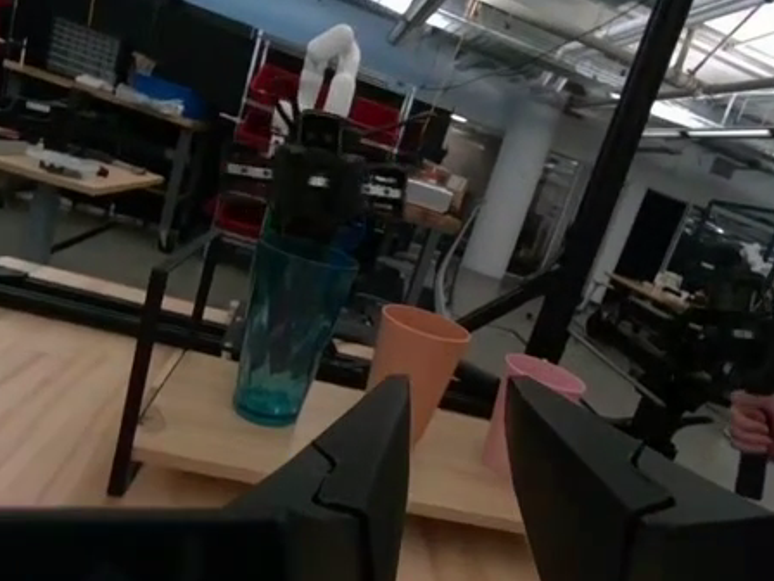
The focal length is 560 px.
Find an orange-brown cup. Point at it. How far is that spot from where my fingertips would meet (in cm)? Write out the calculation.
Where the fingertips would meet: at (468, 408), depth ≈ 11.0 cm
Orange-brown cup: at (422, 341), depth ≈ 48.6 cm
Forward = object depth - fingertip depth = 48.6 - 11.0 = 37.6 cm
Right of the fingertips ≈ -0.5 cm
Down from the fingertips ≈ 0.8 cm
Distance = √(forward² + right² + down²) = √(37.6² + (-0.5)² + 0.8²) = 37.6 cm
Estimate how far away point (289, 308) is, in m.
0.462
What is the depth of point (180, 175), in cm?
416.5
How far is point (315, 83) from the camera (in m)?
2.563
